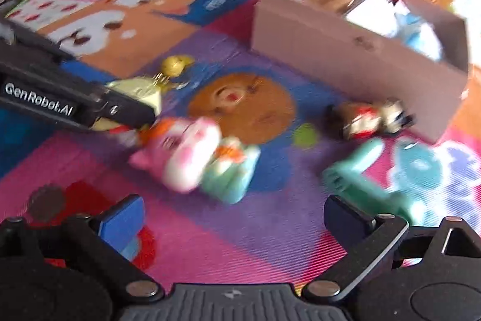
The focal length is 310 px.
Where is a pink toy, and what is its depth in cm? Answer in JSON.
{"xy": [179, 149], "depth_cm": 15.9}
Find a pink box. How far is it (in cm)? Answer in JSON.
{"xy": [360, 63], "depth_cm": 23.1}
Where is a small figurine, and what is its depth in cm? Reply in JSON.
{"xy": [348, 120], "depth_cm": 20.4}
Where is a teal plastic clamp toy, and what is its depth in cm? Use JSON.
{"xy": [344, 180], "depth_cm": 17.5}
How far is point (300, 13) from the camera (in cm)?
24.4
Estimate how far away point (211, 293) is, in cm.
5.6
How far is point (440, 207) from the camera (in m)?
0.178
